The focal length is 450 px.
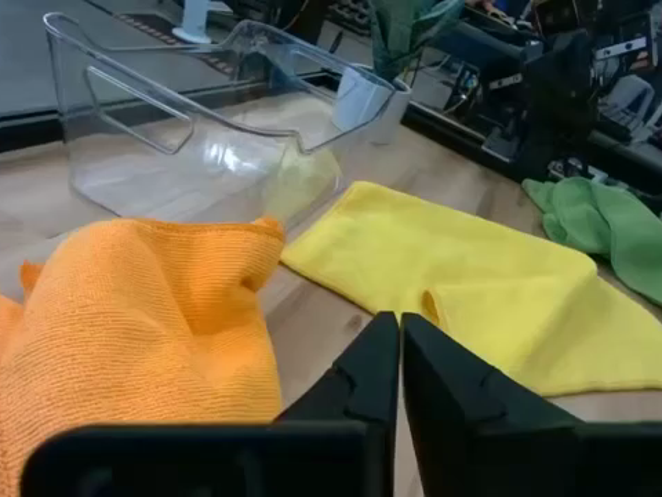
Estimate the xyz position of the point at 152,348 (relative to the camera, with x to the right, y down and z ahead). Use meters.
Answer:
(-0.063, 0.035, 0.160)

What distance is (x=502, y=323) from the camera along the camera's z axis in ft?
0.920

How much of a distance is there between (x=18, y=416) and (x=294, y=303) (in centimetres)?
13.7

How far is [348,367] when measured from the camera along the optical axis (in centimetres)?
7.5

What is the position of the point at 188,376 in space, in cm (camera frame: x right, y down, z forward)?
(-5.0, 4.5, 16.0)

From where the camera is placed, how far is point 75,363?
0.479 feet

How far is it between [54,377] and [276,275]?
13.6 centimetres

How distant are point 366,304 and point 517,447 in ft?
0.724

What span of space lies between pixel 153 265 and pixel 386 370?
13.9cm

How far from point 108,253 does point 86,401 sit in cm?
6.1

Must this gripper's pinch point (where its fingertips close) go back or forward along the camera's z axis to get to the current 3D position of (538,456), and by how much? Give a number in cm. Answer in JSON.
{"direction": "back", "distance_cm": 6.9}

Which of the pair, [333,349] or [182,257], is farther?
[333,349]

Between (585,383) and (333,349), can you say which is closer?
(333,349)

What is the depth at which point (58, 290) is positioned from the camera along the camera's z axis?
16.3 centimetres

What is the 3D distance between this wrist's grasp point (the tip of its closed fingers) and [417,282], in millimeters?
192

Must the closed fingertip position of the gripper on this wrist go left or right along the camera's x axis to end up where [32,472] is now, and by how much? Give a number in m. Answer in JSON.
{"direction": "left", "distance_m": 0.041}

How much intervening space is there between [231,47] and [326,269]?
0.335m

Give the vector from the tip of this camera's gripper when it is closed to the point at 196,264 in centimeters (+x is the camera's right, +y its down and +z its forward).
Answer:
(-7.7, -1.3, 9.8)

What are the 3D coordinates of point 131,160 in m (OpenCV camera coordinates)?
(-0.134, -0.059, 0.309)

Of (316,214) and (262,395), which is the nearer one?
(262,395)

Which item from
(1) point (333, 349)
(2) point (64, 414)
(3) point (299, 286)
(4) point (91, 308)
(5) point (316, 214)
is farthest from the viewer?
(5) point (316, 214)

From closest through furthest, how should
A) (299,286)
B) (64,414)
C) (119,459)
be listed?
(119,459)
(64,414)
(299,286)

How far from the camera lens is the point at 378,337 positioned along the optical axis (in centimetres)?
8.9

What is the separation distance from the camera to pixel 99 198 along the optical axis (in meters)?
0.272

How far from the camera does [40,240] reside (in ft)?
0.775

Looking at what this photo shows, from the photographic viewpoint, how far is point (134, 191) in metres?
0.284

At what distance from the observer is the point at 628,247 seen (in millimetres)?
442
